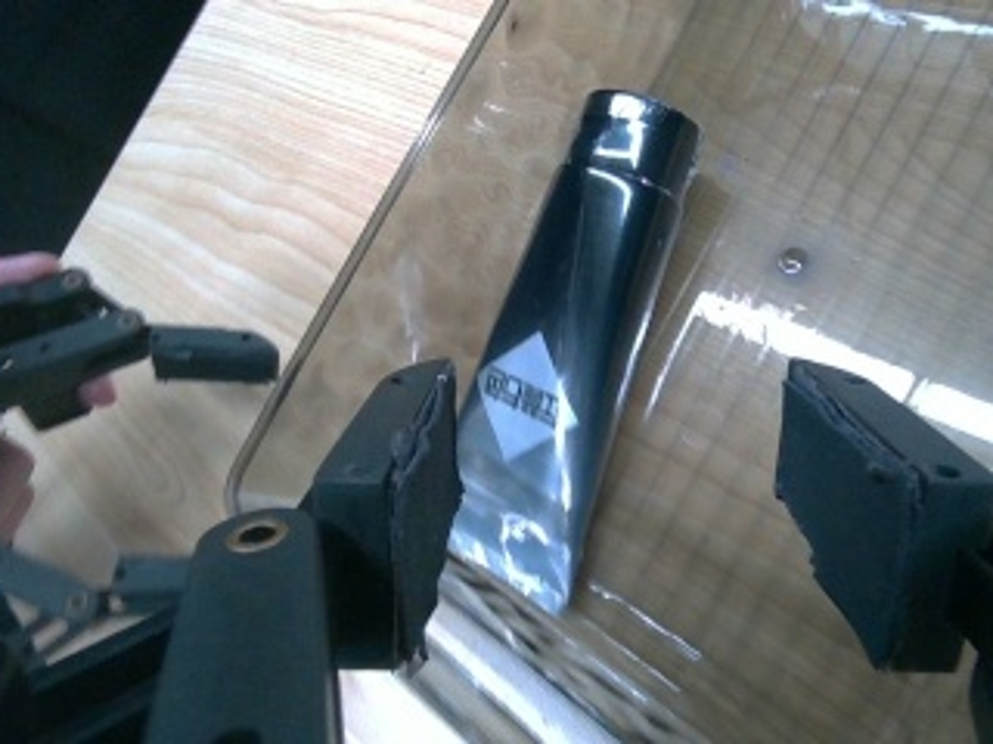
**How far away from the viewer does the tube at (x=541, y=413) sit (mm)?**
192 mm

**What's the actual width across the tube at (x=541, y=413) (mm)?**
42 mm

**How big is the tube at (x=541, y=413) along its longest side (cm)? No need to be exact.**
14 cm

